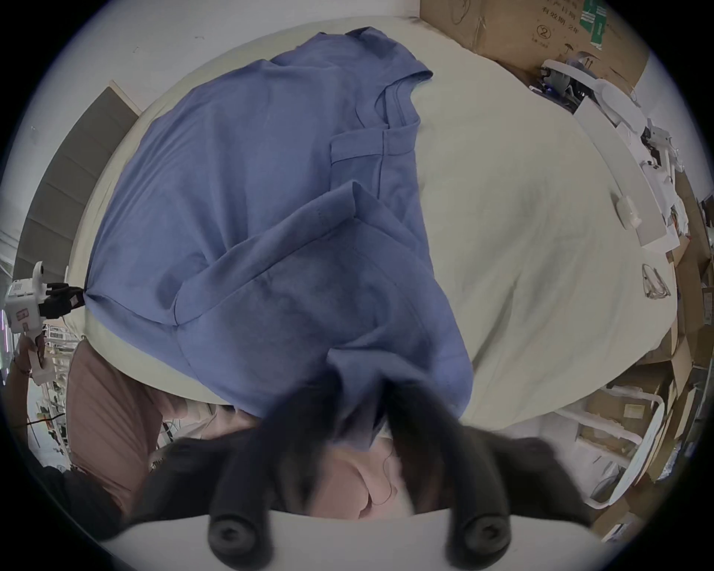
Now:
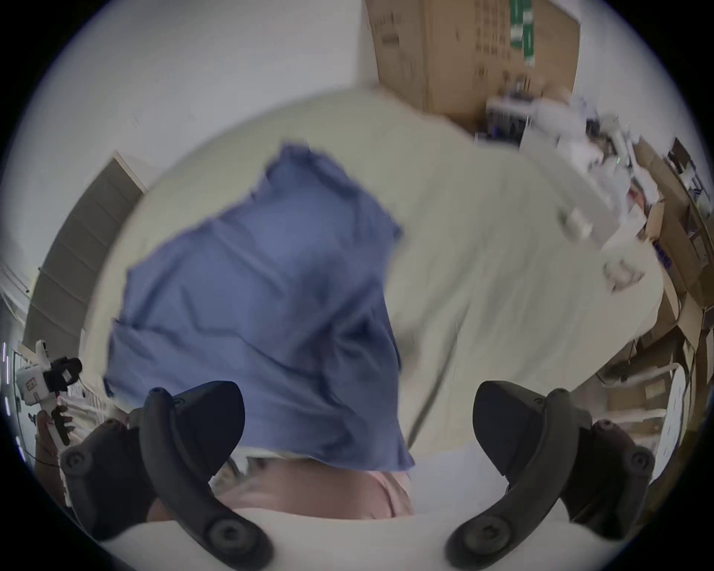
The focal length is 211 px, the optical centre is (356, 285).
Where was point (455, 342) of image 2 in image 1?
[510, 302]
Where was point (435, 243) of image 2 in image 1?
[491, 167]
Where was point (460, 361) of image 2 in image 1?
[511, 328]
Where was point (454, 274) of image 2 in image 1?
[514, 210]
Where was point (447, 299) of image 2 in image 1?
[504, 240]
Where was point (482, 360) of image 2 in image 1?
[535, 332]
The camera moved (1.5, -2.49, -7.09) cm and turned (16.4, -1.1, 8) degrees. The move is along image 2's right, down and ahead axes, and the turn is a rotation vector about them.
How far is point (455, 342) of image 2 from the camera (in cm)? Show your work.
In image 1: (510, 302)
Lens distortion: too large to triangulate
Depth by eye ≈ 18.1 cm
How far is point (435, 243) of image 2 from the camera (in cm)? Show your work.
In image 1: (491, 167)
Lens distortion: too large to triangulate
Depth by eye ≈ 23.4 cm
